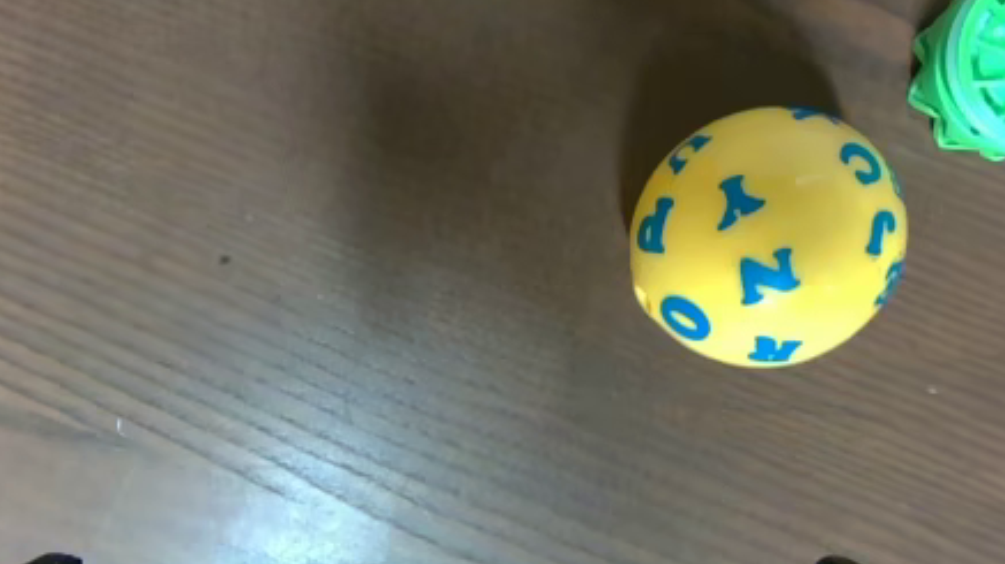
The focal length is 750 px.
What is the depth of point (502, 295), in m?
0.23
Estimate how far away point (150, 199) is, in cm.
22.9
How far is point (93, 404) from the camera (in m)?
0.23
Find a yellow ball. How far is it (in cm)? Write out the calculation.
Pixel: (766, 217)
Edges: (673, 334), (866, 140)
Size in the image = sqrt((866 - 673)**2 + (334 - 140)**2) = 274 px
Real size ~ 6.2 cm
Distance = focal length * real size / size in the image = 750 * 6.2 / 274 = 17.0 cm
